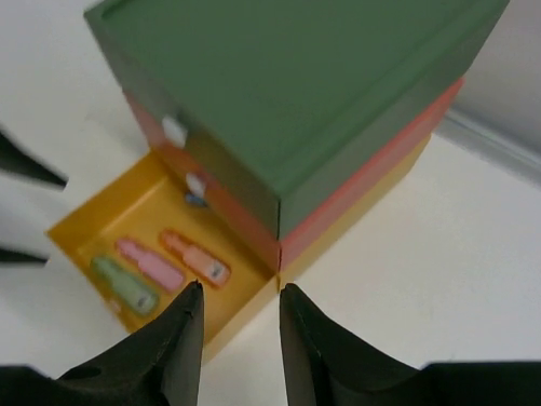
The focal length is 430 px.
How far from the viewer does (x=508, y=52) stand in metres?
0.455

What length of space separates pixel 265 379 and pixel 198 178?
0.193 metres

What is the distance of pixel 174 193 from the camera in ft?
1.500

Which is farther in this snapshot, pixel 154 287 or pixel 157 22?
pixel 154 287

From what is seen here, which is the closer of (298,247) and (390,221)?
(298,247)

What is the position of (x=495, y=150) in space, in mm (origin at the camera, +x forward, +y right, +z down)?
(494, 253, -59)

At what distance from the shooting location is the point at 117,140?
1.621 ft

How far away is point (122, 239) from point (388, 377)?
1.319ft

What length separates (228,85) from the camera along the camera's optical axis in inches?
9.68

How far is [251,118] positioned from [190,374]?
0.158 m

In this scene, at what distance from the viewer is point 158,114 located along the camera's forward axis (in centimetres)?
29.5

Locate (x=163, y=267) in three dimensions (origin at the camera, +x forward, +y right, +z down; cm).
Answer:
(41.8, -10.7, 6.4)

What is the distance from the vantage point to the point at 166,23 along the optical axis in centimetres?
26.9

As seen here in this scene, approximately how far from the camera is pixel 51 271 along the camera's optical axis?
42.5cm

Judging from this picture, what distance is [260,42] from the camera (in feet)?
0.854

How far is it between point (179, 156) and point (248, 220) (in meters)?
0.081

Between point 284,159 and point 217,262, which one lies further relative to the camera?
point 217,262

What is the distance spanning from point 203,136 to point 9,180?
0.345 meters

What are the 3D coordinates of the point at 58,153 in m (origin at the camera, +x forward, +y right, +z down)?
(0.488, -0.248, -0.058)

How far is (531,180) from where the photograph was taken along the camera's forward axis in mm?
469

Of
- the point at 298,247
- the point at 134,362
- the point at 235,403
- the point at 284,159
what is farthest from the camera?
the point at 235,403

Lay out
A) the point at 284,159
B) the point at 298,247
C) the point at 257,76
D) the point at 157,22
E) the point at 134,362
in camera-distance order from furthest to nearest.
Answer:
1. the point at 298,247
2. the point at 157,22
3. the point at 257,76
4. the point at 284,159
5. the point at 134,362

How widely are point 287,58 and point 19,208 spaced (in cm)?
36.4
